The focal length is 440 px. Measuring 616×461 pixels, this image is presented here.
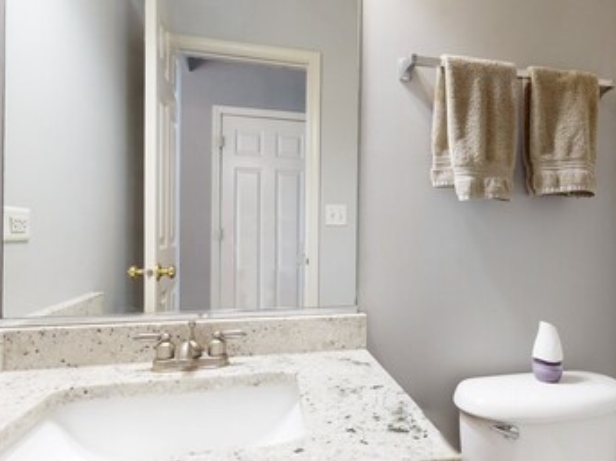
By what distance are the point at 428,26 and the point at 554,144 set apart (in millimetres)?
474

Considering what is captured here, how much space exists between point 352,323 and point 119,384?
19.9 inches

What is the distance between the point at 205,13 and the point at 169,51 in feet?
0.42

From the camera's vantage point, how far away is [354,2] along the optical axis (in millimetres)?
1166

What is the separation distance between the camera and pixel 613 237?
1.22 metres

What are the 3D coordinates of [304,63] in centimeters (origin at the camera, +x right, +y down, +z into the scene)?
(0, -43, 117)

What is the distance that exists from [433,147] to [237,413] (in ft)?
2.54

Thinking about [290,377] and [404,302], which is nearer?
[290,377]

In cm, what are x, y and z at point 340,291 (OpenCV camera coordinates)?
(9, 16, 115)

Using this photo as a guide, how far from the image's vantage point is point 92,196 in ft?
3.89

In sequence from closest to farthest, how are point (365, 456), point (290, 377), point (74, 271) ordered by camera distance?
1. point (365, 456)
2. point (290, 377)
3. point (74, 271)

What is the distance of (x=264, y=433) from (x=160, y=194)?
0.61 m

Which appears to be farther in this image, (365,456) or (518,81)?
(518,81)

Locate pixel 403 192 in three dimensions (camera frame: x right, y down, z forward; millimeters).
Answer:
(266, -101, 1173)

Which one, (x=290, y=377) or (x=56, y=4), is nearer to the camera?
(x=290, y=377)

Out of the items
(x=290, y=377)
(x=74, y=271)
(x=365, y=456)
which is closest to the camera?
(x=365, y=456)

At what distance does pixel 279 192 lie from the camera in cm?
118

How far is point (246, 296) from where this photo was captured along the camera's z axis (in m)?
1.15

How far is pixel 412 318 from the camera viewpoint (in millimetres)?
1161

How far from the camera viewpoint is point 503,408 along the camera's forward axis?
0.94m

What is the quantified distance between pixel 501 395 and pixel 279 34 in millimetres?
1055

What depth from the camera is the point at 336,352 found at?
1076mm

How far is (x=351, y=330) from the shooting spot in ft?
3.60
